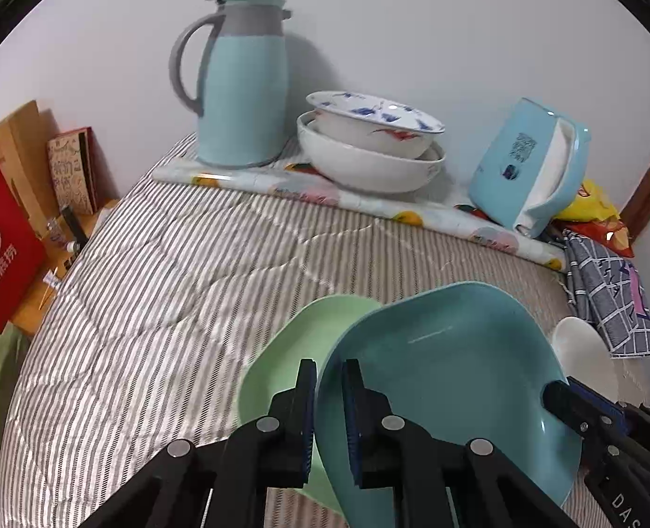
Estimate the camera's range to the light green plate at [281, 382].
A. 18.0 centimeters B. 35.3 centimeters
A. 18.0 centimeters
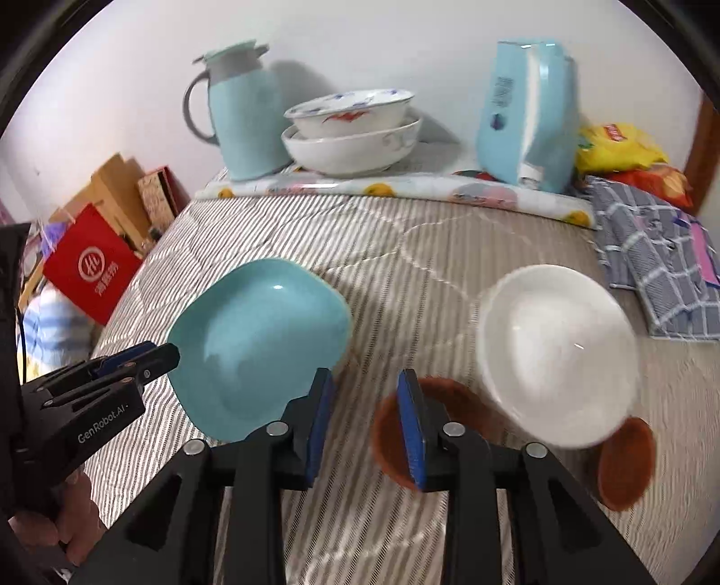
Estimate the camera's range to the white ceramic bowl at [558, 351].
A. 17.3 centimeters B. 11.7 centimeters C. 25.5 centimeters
A. 17.3 centimeters
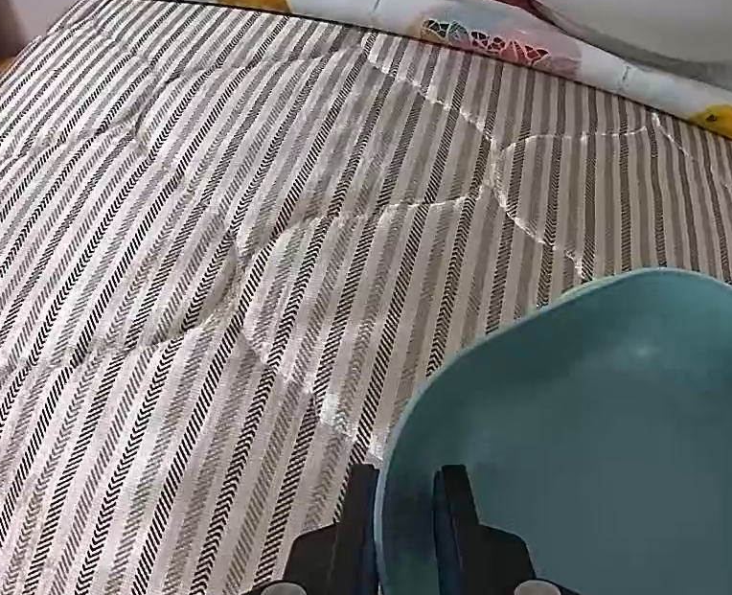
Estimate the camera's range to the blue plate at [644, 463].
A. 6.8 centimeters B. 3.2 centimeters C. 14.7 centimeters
C. 14.7 centimeters
